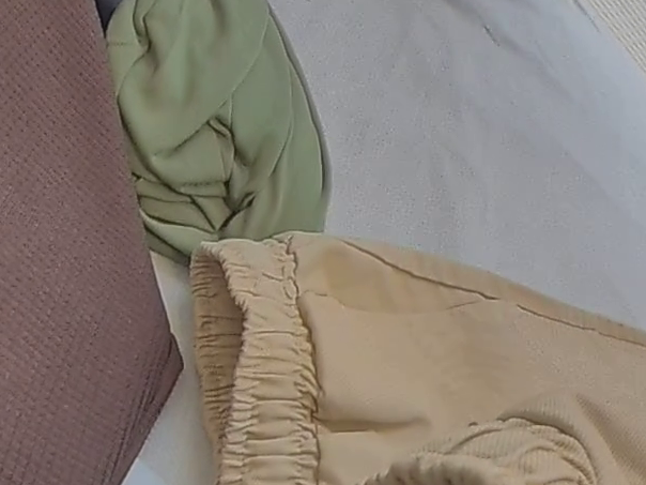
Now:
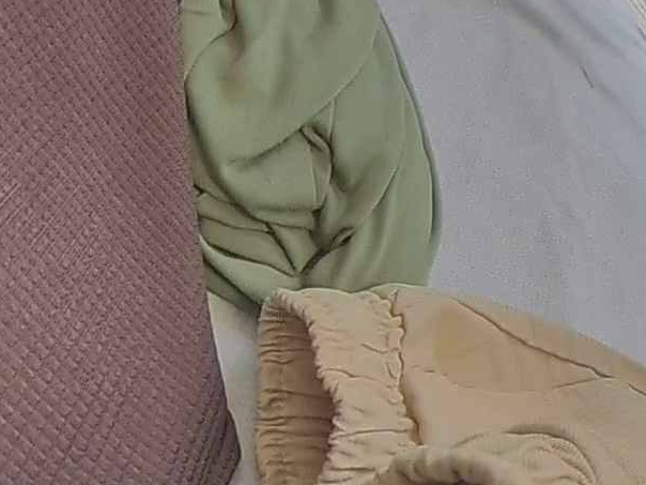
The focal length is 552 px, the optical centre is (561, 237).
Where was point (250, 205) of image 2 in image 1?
[175, 183]
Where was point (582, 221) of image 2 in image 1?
[476, 167]
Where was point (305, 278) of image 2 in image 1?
[222, 232]
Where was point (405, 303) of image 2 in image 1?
[298, 244]
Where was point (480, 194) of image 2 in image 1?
[374, 153]
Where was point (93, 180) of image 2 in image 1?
[63, 180]
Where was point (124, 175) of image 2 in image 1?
[83, 173]
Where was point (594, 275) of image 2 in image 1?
[487, 214]
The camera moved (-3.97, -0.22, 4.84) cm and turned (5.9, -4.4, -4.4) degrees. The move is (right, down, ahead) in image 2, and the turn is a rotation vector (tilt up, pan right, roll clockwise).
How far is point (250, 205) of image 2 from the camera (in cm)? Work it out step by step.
In image 1: (175, 183)
Lens distortion: too large to triangulate
Estimated depth ≈ 13.1 cm
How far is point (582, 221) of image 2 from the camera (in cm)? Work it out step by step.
In image 1: (476, 167)
Lens distortion: small
Without the rotation = (476, 167) rotated by (-5.9, 4.4, 4.4) degrees = (523, 220)
Disparity in x = 523 − 582 = -59 px
Pixels from centre = 523 − 561 = -38 px
Depth = (focal length × move right − pixels from centre × move ahead) / disparity = (552 × (-3.97) − (-38) × 4.84) / (-59) = (-2191.44 − (-183.92)) / (-59) = -2007.52 / (-59) = 34.0 cm
